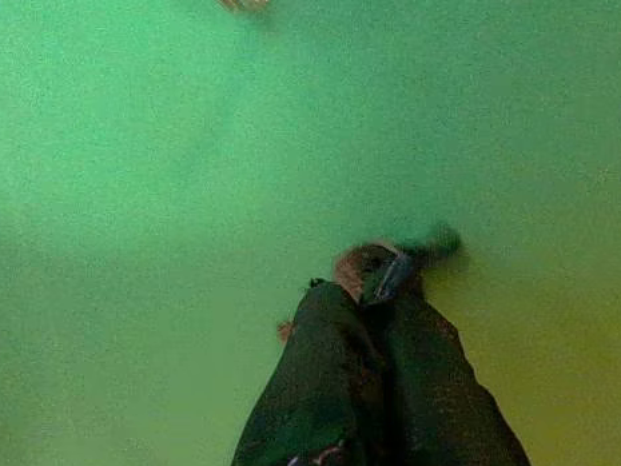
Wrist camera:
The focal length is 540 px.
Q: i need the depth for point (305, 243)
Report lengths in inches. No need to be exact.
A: Looks like 5 inches.
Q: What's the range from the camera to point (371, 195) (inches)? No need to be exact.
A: About 4 inches from the camera.
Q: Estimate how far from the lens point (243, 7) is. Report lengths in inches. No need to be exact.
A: Somewhere near 4 inches.
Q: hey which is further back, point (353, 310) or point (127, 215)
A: My answer is point (127, 215).
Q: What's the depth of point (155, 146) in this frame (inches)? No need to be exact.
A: Somewhere near 5 inches.
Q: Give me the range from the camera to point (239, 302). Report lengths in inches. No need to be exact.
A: Around 6 inches.
